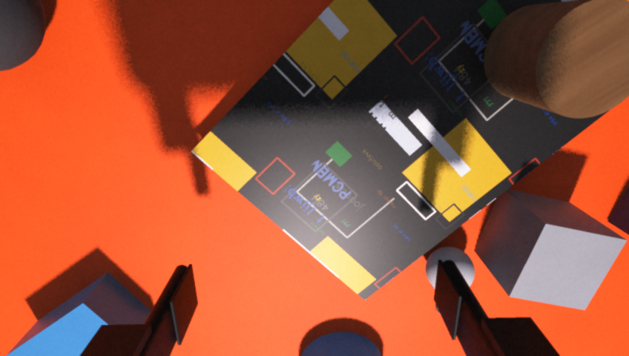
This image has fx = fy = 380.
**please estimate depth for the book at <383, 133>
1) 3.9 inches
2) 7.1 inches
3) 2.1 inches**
2) 7.1 inches

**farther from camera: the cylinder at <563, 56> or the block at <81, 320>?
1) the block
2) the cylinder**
1) the block

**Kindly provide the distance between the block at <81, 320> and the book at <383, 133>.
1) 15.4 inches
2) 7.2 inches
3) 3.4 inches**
2) 7.2 inches

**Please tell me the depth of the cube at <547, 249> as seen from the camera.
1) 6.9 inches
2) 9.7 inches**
1) 6.9 inches

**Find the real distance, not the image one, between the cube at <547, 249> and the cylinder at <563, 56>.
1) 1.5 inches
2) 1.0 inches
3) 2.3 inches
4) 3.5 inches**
4) 3.5 inches

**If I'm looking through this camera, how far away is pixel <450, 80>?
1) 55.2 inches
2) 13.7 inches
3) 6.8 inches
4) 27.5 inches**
3) 6.8 inches

